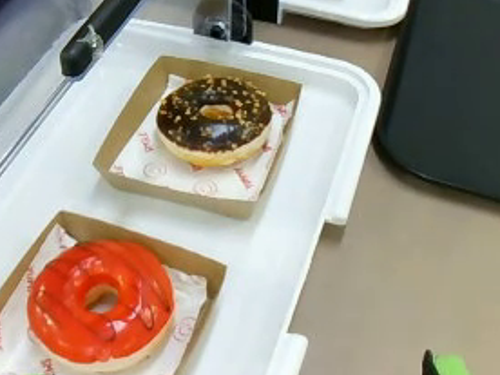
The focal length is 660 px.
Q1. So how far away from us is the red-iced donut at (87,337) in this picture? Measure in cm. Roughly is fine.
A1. Somewhere near 40cm.

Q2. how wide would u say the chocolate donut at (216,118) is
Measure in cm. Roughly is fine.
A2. I'd put it at 9cm.

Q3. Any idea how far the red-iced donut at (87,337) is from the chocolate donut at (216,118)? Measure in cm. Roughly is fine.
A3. Looks like 22cm.

